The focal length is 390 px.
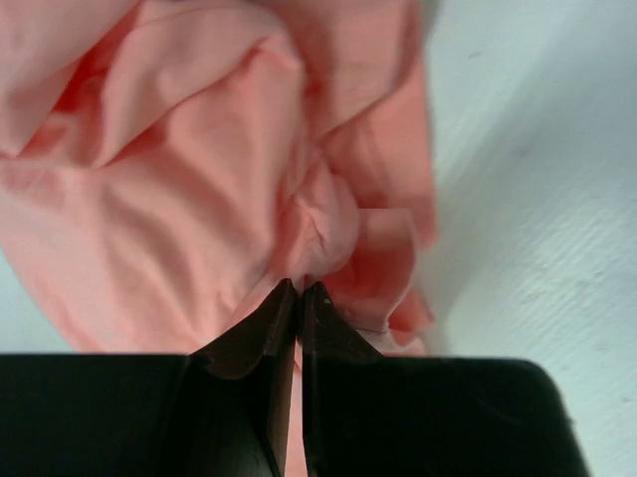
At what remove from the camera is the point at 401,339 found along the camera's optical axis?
0.556 feet

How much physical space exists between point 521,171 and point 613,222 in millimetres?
35

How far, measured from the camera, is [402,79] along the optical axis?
13.4 centimetres

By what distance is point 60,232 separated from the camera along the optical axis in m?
0.15

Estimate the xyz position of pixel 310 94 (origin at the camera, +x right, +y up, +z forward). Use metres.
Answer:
(-0.002, 0.053, 0.138)

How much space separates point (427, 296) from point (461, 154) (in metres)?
0.06

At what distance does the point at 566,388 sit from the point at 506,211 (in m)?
0.08

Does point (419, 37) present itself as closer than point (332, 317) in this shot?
No

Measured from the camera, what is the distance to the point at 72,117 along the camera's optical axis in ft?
0.41

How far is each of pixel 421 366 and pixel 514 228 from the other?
131 mm

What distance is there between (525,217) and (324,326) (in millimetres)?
93

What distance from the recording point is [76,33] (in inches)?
4.24

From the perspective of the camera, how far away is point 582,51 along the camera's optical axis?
0.12 m

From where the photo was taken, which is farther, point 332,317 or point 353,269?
point 353,269

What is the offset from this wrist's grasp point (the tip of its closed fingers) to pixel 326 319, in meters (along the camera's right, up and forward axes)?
(0.009, -0.002, -0.048)

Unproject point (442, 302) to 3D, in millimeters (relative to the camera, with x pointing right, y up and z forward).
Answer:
(56, -25, 169)

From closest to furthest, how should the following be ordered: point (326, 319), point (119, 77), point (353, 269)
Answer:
point (326, 319) → point (119, 77) → point (353, 269)

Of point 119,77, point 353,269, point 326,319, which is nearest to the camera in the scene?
point 326,319

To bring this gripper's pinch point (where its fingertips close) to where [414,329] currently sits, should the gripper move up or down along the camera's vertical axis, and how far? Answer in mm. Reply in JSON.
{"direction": "down", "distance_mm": 21}

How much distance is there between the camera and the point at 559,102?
12.4 centimetres

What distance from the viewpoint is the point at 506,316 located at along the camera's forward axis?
0.528 feet

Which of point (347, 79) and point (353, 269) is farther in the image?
point (353, 269)

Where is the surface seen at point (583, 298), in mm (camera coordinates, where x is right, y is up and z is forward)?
(102, -21, 146)

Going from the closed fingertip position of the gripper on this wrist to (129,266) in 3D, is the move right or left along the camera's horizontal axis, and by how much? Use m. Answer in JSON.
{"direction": "left", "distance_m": 0.067}

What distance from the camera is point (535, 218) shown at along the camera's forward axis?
0.14m

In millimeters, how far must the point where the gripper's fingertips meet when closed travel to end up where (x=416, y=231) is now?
52

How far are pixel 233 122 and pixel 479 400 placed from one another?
12.4cm
